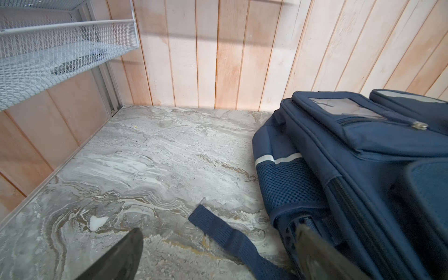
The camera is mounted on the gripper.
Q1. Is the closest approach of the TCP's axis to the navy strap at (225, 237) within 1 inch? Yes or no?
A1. no

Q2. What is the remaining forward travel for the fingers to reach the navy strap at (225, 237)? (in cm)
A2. Still 5.9 centimeters.

